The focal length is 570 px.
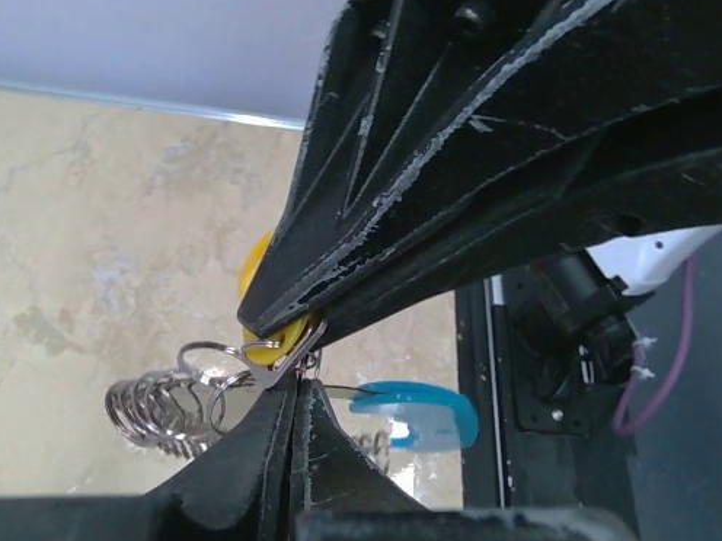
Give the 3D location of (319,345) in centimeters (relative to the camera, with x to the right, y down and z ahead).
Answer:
(-1.0, 1.7, 13.1)

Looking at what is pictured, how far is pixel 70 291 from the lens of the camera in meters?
0.52

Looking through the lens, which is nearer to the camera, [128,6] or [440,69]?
[440,69]

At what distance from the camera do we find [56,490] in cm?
43.2

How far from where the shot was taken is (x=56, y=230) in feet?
1.81

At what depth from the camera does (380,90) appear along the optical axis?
11.5cm

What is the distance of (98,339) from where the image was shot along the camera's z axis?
19.75 inches

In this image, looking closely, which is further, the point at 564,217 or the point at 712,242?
the point at 712,242

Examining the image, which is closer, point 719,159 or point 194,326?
point 719,159

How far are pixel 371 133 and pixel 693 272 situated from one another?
64.9cm

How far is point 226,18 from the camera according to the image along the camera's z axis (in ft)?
2.02

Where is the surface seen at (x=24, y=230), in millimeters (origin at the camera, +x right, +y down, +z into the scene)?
(-336, -40, 546)

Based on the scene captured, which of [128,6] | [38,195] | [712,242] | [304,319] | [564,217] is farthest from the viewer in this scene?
[712,242]

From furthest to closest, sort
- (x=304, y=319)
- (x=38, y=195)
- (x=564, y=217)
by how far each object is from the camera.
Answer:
(x=38, y=195) → (x=304, y=319) → (x=564, y=217)

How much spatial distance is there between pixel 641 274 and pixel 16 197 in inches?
22.87

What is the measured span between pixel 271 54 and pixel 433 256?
0.60 metres

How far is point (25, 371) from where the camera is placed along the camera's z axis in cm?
47.5

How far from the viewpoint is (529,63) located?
0.265ft

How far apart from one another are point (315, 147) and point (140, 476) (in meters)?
0.41

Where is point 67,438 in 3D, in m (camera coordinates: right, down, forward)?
(-0.245, 0.140, 0.454)

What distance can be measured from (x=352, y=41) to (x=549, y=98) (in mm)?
64

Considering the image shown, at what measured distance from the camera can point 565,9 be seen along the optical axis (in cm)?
7.8
